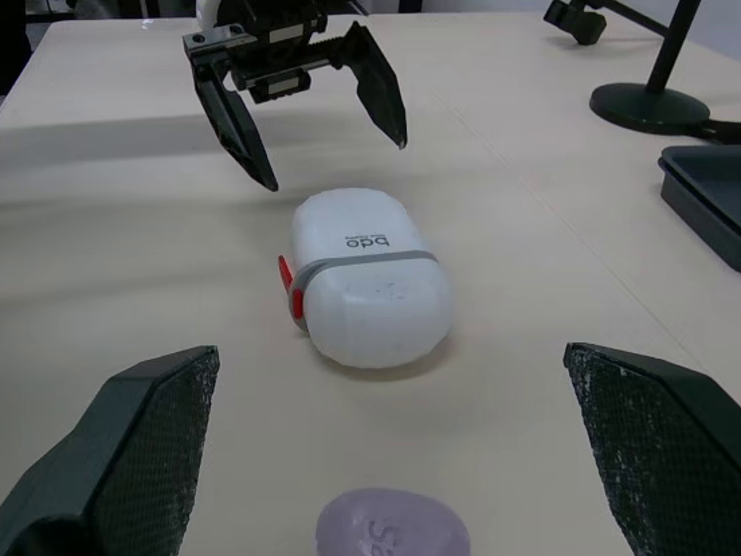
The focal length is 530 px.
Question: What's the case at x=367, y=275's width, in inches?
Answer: 2.7 in

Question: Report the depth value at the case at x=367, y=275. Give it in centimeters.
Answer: 22.4 cm

